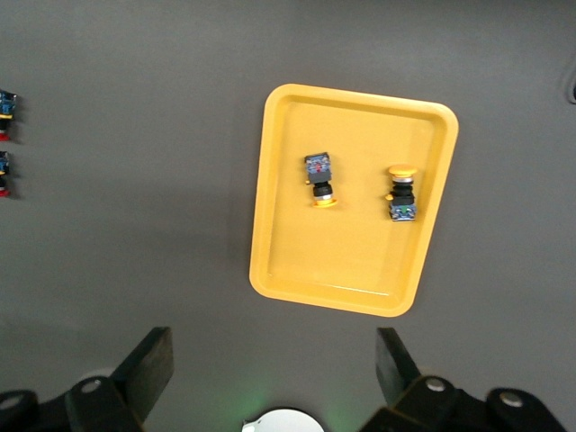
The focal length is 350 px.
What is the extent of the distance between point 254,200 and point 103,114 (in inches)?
10.81

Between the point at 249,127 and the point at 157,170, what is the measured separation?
170 mm

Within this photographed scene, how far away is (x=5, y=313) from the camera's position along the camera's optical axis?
2.267 feet

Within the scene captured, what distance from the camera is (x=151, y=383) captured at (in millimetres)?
130

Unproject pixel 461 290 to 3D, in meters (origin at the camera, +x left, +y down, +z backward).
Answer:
(-0.279, 0.119, -0.566)

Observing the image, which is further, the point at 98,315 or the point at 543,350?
the point at 98,315

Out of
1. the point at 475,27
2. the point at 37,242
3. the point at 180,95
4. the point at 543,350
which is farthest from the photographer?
the point at 37,242

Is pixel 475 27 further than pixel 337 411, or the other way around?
pixel 337 411

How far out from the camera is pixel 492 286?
1.829 ft

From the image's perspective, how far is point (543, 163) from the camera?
0.492 m

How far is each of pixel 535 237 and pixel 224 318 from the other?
530mm

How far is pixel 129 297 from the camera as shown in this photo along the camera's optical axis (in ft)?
2.121

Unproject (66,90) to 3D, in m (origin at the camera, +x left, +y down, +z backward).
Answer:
(0.353, -0.200, -0.542)

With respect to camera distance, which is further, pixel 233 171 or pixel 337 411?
pixel 337 411

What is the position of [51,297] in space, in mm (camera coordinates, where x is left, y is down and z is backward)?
(462, 155, -666)

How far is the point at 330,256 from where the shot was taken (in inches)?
22.60

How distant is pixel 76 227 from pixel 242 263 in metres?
0.306

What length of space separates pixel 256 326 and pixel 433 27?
0.544 meters

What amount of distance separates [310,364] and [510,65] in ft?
1.872

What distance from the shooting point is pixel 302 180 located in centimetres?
54.0

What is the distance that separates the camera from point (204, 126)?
0.534m

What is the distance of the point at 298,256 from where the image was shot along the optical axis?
58.0 cm

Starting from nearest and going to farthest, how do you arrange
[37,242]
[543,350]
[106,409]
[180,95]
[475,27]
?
[106,409] < [475,27] < [180,95] < [543,350] < [37,242]
